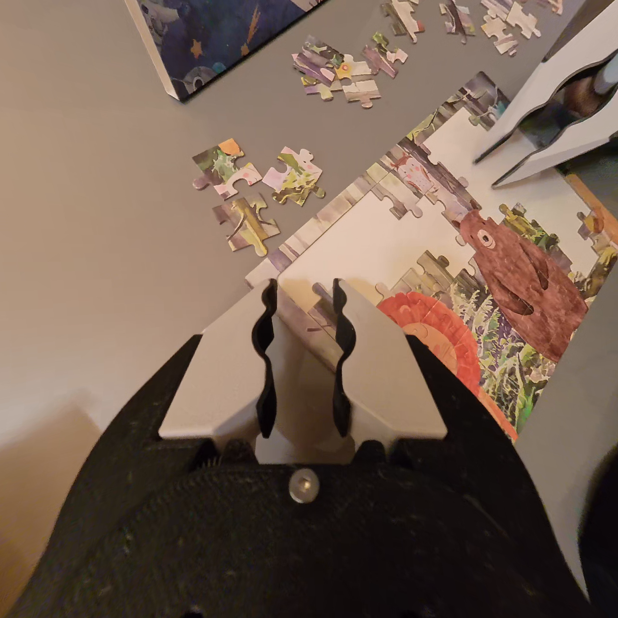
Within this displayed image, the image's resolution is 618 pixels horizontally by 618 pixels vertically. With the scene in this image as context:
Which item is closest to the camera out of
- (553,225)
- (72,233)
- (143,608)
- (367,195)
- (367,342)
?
(143,608)

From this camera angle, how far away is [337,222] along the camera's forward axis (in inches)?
7.29

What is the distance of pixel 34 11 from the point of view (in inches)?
6.30

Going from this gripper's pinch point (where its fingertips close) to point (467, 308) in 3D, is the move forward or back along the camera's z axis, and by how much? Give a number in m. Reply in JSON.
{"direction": "forward", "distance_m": 0.046}

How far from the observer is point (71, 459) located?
129 mm

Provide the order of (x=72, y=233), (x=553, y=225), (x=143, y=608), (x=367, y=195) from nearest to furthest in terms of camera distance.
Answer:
(x=143, y=608) → (x=72, y=233) → (x=367, y=195) → (x=553, y=225)

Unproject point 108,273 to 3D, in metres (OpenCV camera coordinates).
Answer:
(-0.114, -0.020, 0.147)

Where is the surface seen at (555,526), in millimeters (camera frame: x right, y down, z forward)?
(177, 155, 185)

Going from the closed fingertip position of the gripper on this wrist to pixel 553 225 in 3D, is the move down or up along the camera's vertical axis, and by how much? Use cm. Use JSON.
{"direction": "up", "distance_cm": 6.1}

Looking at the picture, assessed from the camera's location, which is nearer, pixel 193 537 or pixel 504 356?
pixel 193 537

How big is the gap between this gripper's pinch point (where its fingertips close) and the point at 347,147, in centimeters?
12.2

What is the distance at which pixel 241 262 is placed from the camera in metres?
0.166

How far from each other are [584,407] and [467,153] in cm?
23.1

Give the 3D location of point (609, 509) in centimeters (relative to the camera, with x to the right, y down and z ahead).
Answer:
(21.5, 14.3, 18.5)

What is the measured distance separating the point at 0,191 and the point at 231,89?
0.150 metres

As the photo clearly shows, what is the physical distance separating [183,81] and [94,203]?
9.5 centimetres

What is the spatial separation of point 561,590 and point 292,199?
19.1 centimetres

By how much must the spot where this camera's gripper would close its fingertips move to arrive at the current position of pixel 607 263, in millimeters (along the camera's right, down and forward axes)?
(278, -28, 89)

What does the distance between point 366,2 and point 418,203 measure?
0.187m

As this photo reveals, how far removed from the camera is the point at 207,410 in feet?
0.223

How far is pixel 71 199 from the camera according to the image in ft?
0.487

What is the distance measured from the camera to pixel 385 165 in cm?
20.3

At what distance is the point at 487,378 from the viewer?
0.192 m

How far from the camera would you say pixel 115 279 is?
0.482 ft

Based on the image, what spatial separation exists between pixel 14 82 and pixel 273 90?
0.505 feet

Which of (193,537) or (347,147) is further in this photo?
(347,147)
